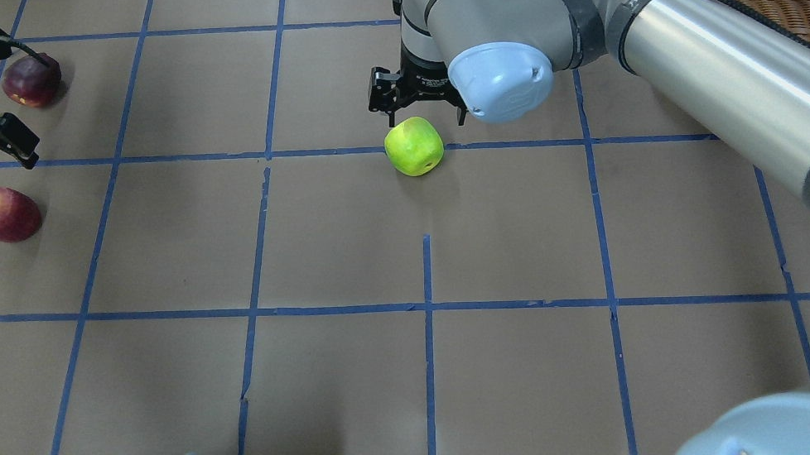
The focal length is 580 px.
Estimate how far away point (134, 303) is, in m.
0.806
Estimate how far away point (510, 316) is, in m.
0.775
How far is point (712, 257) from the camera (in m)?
0.797
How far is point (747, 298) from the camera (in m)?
0.770
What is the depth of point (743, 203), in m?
0.826
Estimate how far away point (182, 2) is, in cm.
103.5
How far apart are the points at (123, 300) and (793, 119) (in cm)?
81.8
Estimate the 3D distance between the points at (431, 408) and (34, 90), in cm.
76.7
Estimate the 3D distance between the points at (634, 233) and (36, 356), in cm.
84.2
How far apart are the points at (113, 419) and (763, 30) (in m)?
0.832
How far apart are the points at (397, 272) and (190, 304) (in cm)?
29.1
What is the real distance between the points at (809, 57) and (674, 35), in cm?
8.6
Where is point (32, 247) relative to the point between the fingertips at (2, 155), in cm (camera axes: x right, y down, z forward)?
-1.6, 13.7, 8.7
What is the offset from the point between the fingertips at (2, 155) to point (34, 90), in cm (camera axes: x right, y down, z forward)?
-4.8, -10.2, 13.9
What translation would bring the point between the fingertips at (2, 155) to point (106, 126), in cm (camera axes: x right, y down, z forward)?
4.9, -4.6, 16.9
